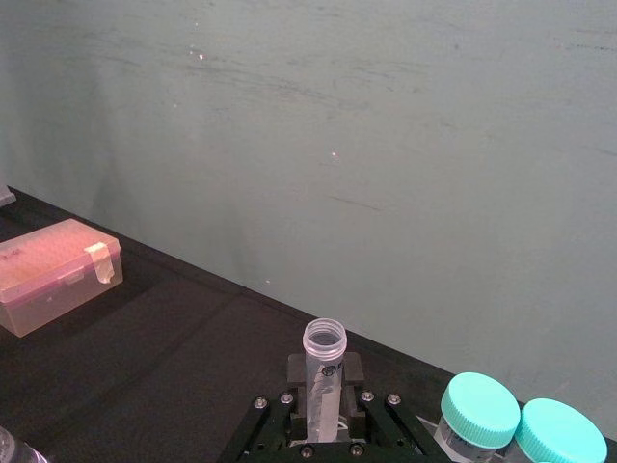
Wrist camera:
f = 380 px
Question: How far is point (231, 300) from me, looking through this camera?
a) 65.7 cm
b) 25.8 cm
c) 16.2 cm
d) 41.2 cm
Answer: d

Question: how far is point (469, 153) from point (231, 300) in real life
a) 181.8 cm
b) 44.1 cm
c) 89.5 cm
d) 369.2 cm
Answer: b

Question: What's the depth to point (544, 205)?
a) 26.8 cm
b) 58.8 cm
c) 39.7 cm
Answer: b

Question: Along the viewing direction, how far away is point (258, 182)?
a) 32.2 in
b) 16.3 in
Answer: a

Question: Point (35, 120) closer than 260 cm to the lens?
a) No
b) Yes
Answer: b

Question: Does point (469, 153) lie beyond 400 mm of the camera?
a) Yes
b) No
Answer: a

